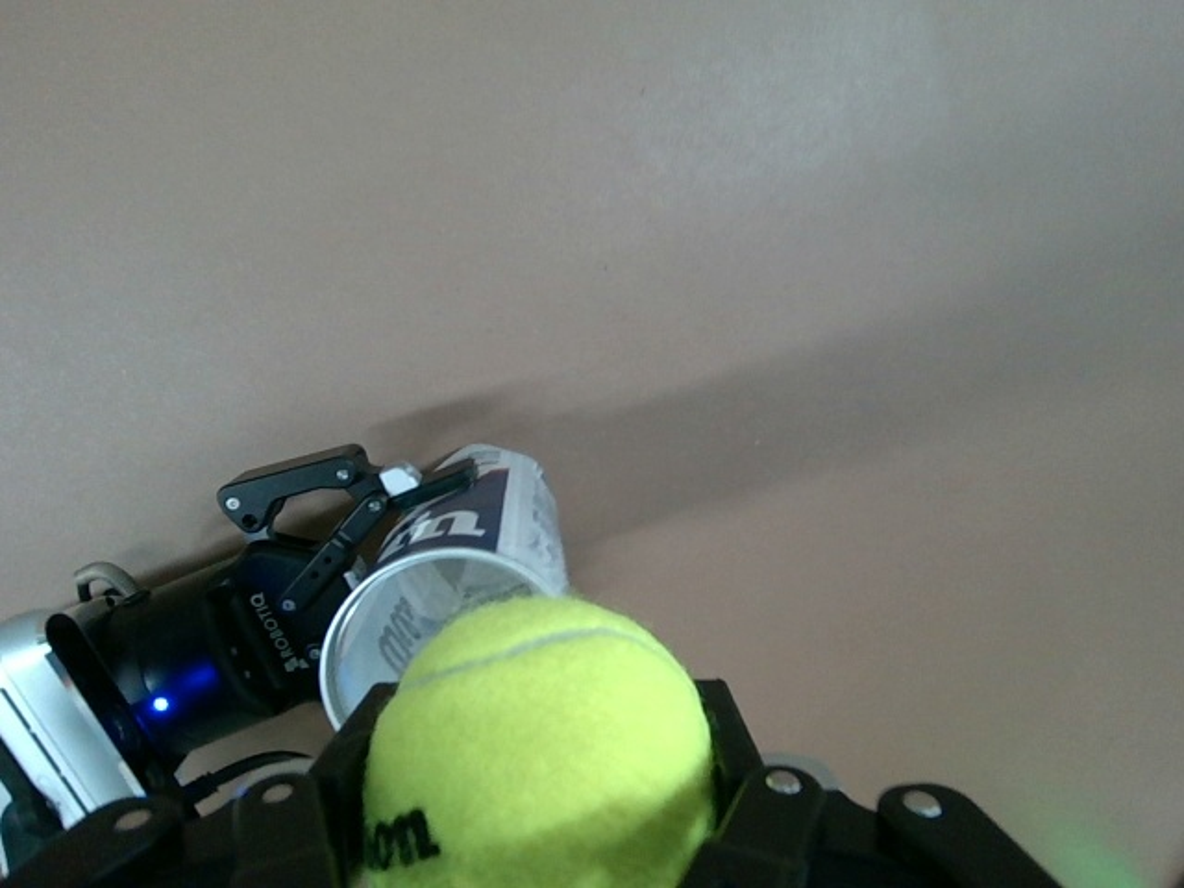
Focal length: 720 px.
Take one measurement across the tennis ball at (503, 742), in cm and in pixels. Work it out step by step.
Actual size ≈ 5.9 cm
Opposite edges: (370, 742), (711, 742)
Apparent size = 711 - 370 = 341 px
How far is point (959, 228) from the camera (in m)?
0.41
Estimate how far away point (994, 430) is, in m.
0.43
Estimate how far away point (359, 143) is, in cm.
37.0
